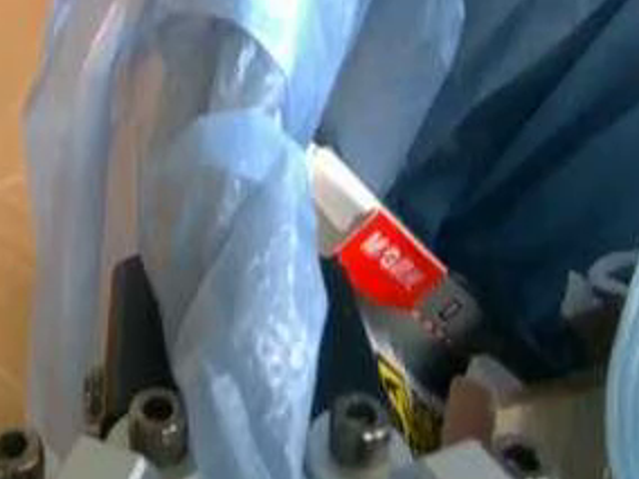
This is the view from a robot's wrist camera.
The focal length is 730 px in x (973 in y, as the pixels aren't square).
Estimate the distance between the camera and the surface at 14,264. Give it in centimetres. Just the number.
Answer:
51.3
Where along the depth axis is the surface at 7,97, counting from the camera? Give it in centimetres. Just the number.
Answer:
57.0
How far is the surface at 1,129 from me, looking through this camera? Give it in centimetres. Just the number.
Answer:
55.7
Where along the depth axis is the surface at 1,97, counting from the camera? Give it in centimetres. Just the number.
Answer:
56.9
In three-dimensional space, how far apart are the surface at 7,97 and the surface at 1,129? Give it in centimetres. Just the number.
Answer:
2.5
